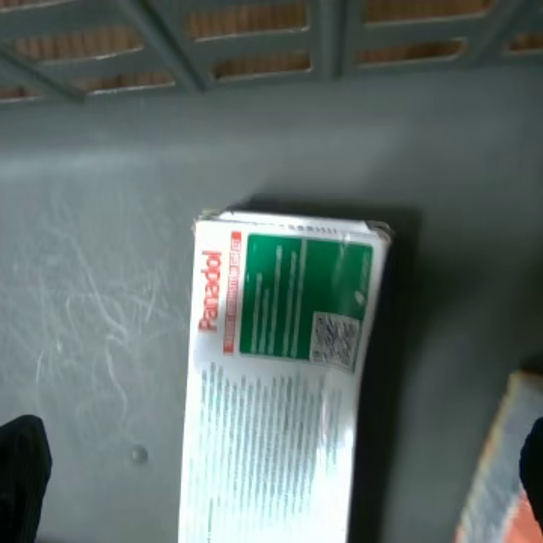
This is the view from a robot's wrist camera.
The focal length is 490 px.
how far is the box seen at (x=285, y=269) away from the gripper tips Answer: 4.9 centimetres
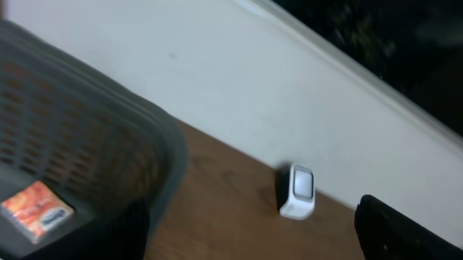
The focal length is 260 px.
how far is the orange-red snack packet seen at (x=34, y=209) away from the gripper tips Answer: 42.3 centimetres
